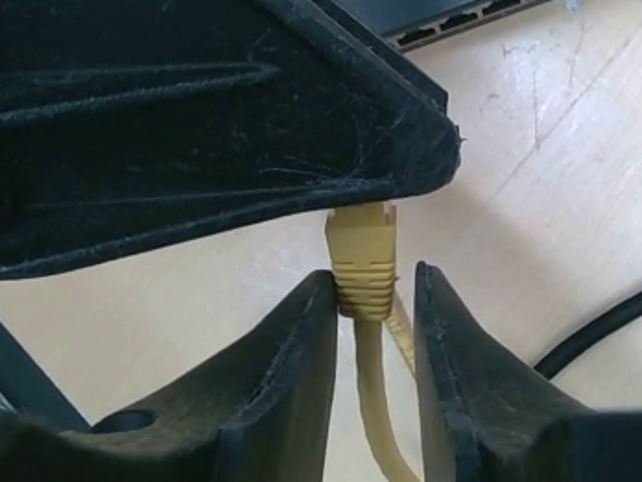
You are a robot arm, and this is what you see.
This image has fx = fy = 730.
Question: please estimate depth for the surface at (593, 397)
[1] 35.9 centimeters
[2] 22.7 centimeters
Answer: 2

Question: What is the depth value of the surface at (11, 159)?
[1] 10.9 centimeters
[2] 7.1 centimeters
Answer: 1

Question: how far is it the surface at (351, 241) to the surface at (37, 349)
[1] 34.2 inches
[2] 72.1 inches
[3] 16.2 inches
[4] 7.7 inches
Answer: 4

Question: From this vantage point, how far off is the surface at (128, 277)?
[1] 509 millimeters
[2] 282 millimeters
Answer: 2

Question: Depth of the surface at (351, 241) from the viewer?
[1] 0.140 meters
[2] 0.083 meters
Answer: 1

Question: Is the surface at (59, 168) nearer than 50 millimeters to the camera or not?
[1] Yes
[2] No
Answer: 2

